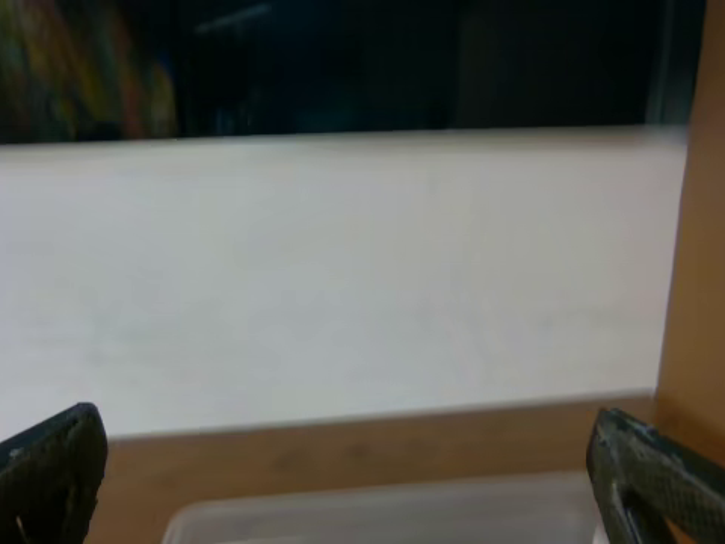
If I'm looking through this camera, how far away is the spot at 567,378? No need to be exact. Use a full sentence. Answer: From the lens, the spot at 567,378 is about 713 millimetres away.
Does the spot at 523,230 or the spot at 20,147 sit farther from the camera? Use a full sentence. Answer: For the spot at 523,230 versus the spot at 20,147, the deeper object is the spot at 523,230.
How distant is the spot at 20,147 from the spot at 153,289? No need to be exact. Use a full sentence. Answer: The spot at 153,289 and the spot at 20,147 are 219 millimetres apart.
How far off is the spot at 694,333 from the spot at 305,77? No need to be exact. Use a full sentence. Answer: A straight line from the spot at 305,77 to the spot at 694,333 would be 599 millimetres long.
